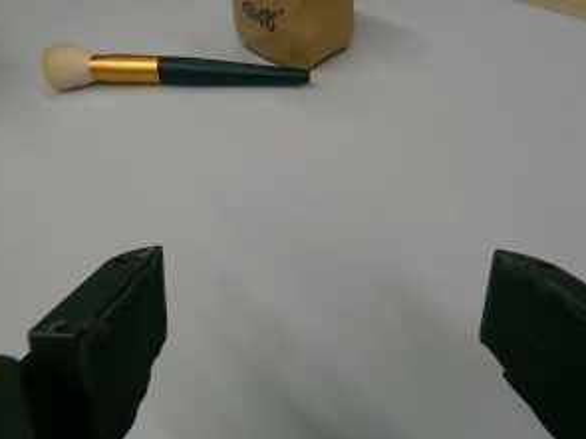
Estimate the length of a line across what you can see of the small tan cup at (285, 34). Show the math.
Actual size ≈ 7.6 cm
Endpoints: (239, 34), (350, 34)
Size in the image = 350 - 239 = 111 px
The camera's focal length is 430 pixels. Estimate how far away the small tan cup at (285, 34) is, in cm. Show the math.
Distance from the camera = focal length × actual size / size in the image = 430 × 7.6 / 111 = 29.4 cm
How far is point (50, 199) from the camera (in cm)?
23.1
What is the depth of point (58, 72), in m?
0.282
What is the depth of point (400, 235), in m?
0.202
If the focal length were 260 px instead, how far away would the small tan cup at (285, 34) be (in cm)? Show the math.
Distance from the camera = focal length × actual size / size in the image = 260 × 7.6 / 111 = 17.8 cm
